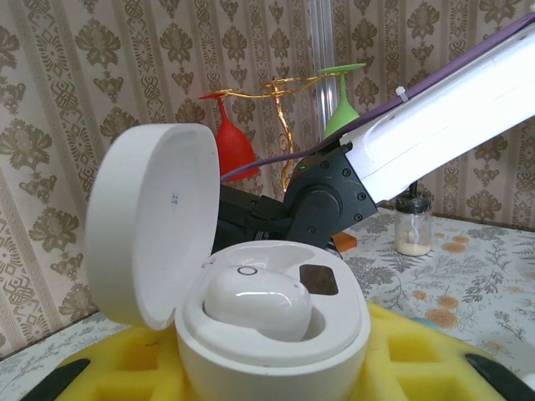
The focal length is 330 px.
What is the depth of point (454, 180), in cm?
75.2
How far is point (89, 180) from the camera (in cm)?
54.0
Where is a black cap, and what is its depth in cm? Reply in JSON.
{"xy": [410, 204], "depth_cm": 57.2}
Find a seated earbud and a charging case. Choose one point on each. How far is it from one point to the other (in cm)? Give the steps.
Seated earbud: pixel (266, 301), depth ≈ 5.8 cm
Charging case: pixel (151, 225), depth ≈ 6.7 cm
Gap in the image plane ≈ 2.7 cm
Depth gap = 6.7 - 5.8 = 0.9 cm
Distance = sqrt(gap in the image plane^2 + depth gap^2) = sqrt(2.7^2 + 0.9^2) = 2.8 cm
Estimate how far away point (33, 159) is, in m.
0.48
